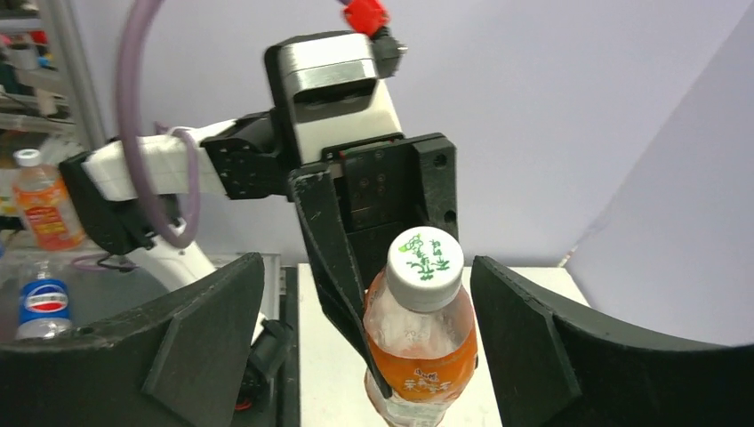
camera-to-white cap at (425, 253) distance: 14.8 centimeters.
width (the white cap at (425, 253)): 2.8 centimeters.
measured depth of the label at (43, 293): 63.2 centimeters.
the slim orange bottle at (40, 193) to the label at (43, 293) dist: 17.7 centimeters.
